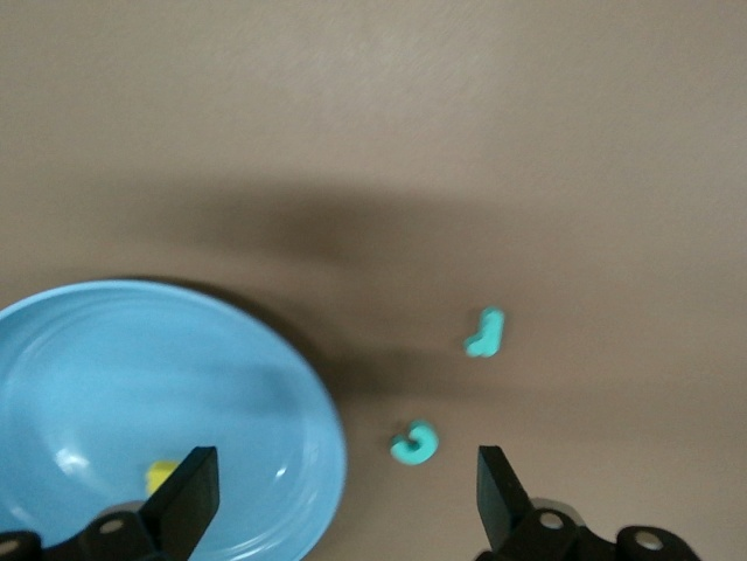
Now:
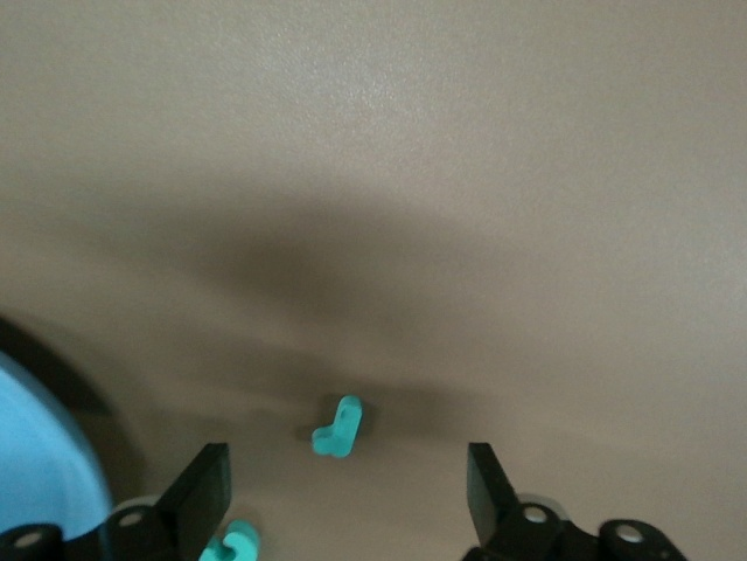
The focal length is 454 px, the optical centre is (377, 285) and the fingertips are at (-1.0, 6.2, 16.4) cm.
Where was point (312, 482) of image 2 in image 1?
[468, 381]
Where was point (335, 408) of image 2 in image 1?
[478, 319]
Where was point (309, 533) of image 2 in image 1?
[472, 423]
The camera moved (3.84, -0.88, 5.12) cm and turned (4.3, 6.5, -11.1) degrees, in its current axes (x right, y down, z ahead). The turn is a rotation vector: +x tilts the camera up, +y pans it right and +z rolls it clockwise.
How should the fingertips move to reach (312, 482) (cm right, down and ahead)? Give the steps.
Same point in image 1: (468, 381)
Lens distortion: small
With the camera's turn undone = (468, 381) rotated by (-4.3, -6.5, 11.1) degrees = (393, 426)
Disparity in x = 393 - 312 = 81 px
Pixels from centre = 393 - 377 = 16 px
Depth = (focal length * move right - pixels from centre * move ahead) / disparity = (454 * 3.84 - 16 * 5.12) / 81 = (1743.36 - 81.92) / 81 = 1661.44 / 81 = 20.5 cm
Right of the camera = (x - centre x) * depth / focal length = (312 - 377) * 20.5 / 454 = -2.9 cm
Down from the camera = (y - centre y) * depth / focal length = (482 - 285) * 20.5 / 454 = 8.9 cm
Offset = (right, down, depth) - fingertips = (-2.9, 8.9, 20.5) - (-1.0, 6.2, 16.4) = (-1.9, 2.7, 4.1) cm
Between the fingers? no
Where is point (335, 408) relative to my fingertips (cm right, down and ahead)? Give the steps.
Same point in image 1: (478, 319)
Lens distortion: small
With the camera's turn undone = (478, 319) rotated by (-4.3, -6.5, 11.1) degrees = (414, 366)
Disparity in x = 414 - 335 = 79 px
Pixels from centre = 414 - 377 = 37 px
Depth = (focal length * move right - pixels from centre * move ahead) / disparity = (454 * 3.84 - 37 * 5.12) / 79 = (1743.36 - 189.44) / 79 = 1553.92 / 79 = 19.7 cm
Right of the camera = (x - centre x) * depth / focal length = (335 - 377) * 19.7 / 454 = -1.8 cm
Down from the camera = (y - centre y) * depth / focal length = (408 - 285) * 19.7 / 454 = 5.3 cm
Offset = (right, down, depth) - fingertips = (-1.8, 5.3, 19.7) - (-1.0, 6.2, 16.4) = (-0.8, -0.9, 3.3) cm
Between the fingers? no
